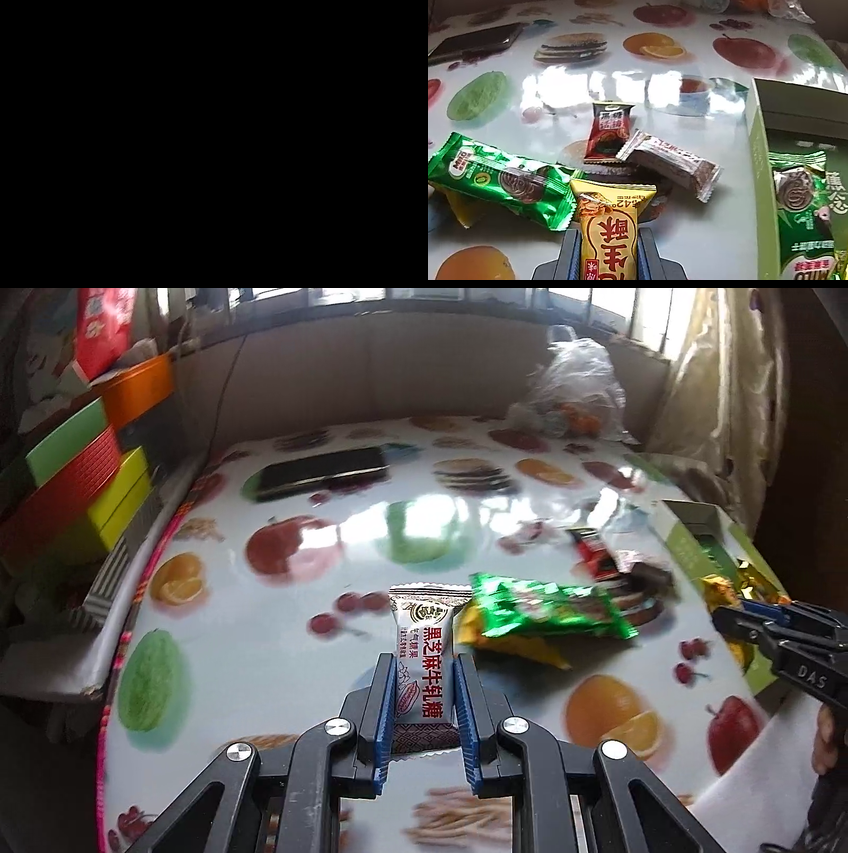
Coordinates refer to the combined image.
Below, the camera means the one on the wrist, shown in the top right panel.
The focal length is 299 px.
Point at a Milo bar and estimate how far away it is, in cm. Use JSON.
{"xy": [803, 218], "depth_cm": 15.9}
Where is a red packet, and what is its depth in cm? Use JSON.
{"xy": [609, 135], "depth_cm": 24.0}
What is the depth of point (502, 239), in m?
0.20
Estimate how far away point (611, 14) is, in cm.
43.4
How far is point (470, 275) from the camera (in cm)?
18.2
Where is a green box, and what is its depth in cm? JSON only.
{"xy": [760, 170], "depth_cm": 18.7}
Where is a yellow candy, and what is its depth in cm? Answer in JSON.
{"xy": [611, 258], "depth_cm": 10.5}
